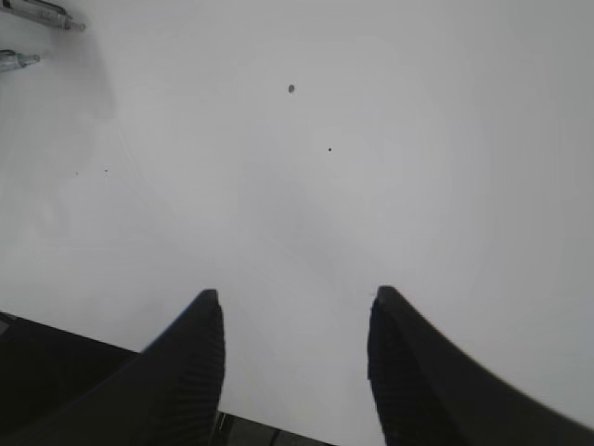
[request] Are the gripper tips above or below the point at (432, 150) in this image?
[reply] In the image, the gripper tips are below the point at (432, 150).
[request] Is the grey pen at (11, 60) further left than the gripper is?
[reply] yes
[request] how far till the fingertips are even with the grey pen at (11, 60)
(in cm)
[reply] About 26.8 centimetres, forward only.
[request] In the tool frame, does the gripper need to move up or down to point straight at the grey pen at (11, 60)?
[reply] You'd move up.
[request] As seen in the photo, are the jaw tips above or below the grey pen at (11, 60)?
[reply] The jaw tips appear below the grey pen at (11, 60) in the photo.
